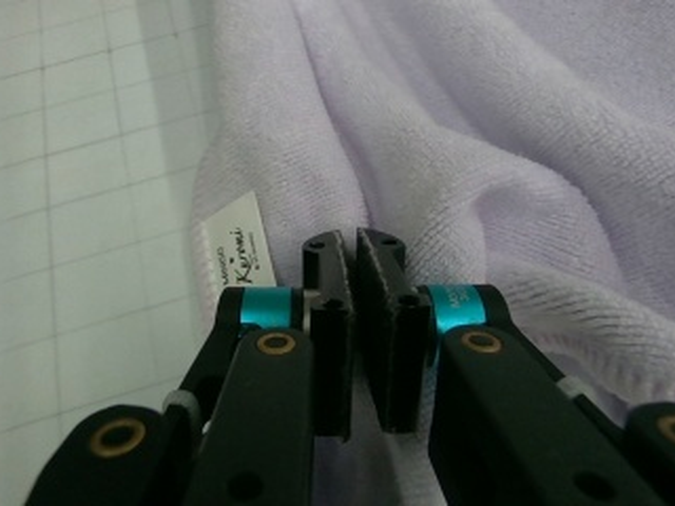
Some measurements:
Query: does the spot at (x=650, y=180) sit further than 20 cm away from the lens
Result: no
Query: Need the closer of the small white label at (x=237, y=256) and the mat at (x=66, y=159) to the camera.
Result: small white label
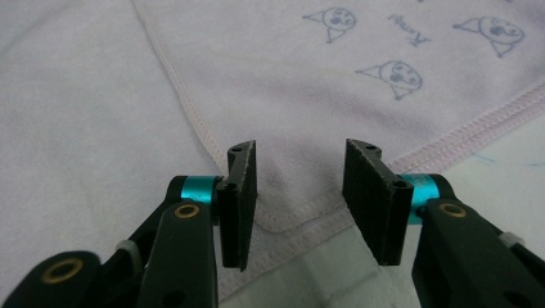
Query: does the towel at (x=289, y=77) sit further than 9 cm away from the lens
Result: yes
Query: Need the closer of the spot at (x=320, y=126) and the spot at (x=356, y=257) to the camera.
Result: spot at (x=356, y=257)
